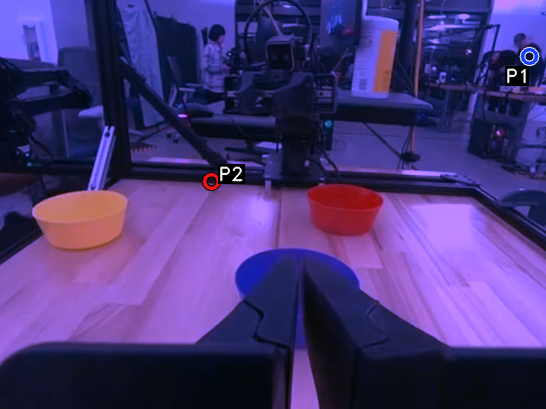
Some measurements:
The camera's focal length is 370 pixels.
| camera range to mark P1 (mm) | 4012 |
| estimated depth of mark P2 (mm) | 778 |
